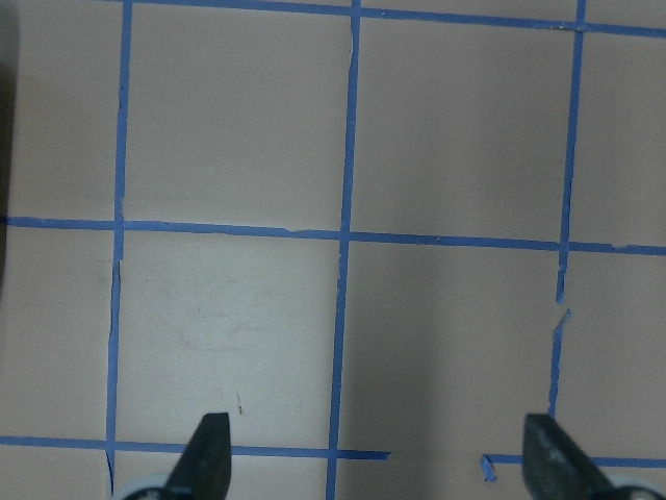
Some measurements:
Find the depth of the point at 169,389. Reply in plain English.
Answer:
The point at 169,389 has a depth from the camera of 0.530m.
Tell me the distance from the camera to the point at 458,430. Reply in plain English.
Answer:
The distance from the camera to the point at 458,430 is 0.551m.
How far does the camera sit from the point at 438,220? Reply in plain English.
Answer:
The z-distance from the camera to the point at 438,220 is 0.522m.
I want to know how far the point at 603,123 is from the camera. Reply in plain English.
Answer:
Looking through the camera, the point at 603,123 is about 0.515m away.
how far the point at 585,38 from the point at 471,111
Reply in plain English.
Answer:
The estimated distance from the point at 471,111 to the point at 585,38 is 0.139m.
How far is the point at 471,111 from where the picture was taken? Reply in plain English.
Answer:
The scene depth at the point at 471,111 is 0.508m.
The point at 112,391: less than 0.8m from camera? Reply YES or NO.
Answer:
YES
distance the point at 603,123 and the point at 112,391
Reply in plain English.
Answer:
In the real scene, the point at 603,123 and the point at 112,391 are separated by 0.599m, point to point.
